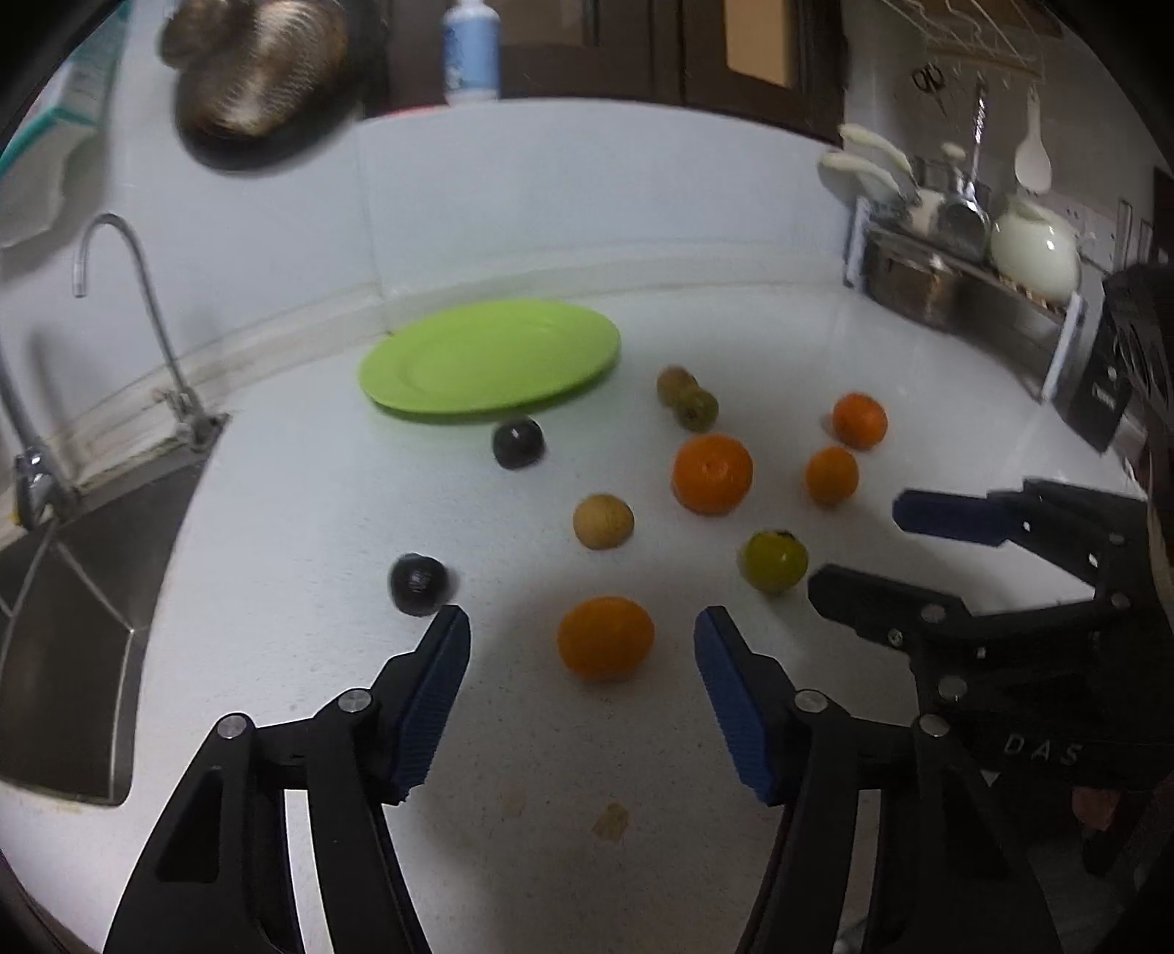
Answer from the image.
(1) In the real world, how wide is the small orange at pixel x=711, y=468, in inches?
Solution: 1.6 inches
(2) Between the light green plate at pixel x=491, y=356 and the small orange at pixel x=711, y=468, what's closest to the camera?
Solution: the small orange
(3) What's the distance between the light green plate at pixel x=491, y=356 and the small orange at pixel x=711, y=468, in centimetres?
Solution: 23.9 centimetres
